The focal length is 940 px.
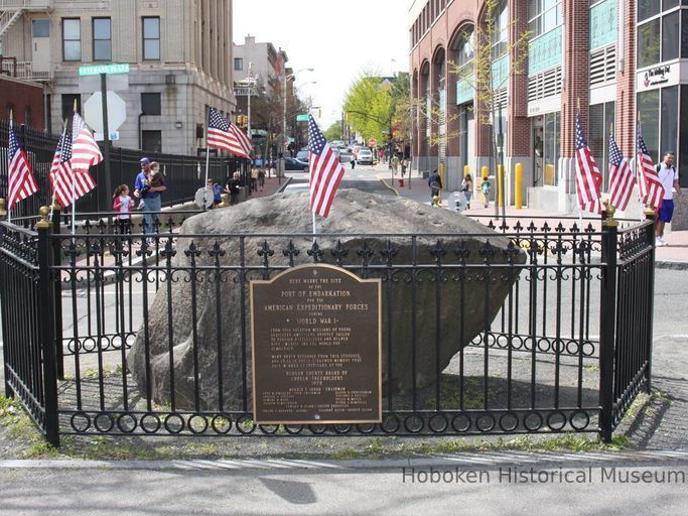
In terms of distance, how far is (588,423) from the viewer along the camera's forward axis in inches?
246

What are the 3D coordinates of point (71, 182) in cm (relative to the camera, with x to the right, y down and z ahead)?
(-462, -127, 1585)

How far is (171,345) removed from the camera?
5.99 metres

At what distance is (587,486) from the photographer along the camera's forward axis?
5370 millimetres

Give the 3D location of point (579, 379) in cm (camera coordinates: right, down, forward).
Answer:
(151, 78, 603)

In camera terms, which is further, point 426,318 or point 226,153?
point 226,153

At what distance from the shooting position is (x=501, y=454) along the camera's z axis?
19.4ft

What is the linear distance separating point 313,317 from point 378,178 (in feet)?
218

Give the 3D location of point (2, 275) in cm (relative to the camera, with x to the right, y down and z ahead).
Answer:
(-266, 14, 730)

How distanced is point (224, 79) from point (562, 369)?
212ft

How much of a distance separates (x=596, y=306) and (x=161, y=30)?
1819 inches

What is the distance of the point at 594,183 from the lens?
16.5 m

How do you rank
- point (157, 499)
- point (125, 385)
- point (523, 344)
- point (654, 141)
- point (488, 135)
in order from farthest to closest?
1. point (488, 135)
2. point (654, 141)
3. point (523, 344)
4. point (125, 385)
5. point (157, 499)

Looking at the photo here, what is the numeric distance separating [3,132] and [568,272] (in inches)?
403

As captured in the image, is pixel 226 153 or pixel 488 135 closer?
pixel 488 135

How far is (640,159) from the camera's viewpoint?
720 inches

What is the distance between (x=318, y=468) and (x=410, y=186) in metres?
50.9

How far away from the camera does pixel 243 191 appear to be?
146 ft

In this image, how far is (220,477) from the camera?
18.1ft

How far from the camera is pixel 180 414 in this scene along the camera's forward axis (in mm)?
6003

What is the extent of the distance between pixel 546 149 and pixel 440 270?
30349 mm

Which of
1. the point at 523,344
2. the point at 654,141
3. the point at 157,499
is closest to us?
the point at 157,499

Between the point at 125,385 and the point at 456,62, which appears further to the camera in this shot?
the point at 456,62
